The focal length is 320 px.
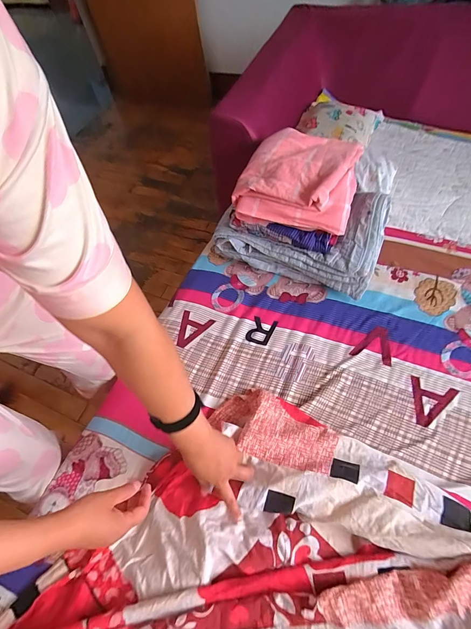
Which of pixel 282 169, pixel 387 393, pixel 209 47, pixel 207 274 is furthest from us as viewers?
pixel 209 47

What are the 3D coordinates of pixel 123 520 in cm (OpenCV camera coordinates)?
(-15.2, 27.8, 42.8)

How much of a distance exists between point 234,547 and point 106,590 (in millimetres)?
238

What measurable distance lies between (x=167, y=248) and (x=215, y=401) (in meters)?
1.087

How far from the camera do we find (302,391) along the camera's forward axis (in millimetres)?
707

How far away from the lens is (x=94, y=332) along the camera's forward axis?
314mm

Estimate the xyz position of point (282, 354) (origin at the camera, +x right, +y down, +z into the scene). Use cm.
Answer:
(11.3, 9.5, 76.0)

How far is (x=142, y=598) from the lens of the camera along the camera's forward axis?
0.521 m

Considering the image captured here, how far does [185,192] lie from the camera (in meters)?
1.872

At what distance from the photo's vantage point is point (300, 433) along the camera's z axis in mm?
621

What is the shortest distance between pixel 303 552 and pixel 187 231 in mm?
1443

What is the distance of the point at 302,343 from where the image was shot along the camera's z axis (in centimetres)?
76.7

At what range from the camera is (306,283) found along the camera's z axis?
2.810ft

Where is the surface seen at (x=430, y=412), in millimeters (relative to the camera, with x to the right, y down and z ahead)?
(400, 201, 648)

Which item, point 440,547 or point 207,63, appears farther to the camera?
point 207,63

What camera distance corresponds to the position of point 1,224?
0.213 m

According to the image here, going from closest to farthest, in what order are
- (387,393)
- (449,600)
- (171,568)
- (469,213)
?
(449,600) → (171,568) → (387,393) → (469,213)

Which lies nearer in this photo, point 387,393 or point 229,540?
point 229,540

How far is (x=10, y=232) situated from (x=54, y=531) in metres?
0.348

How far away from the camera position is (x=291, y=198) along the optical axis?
74.3cm

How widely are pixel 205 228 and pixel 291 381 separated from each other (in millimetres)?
1131

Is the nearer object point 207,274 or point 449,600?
point 449,600

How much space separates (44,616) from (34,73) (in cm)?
77.1
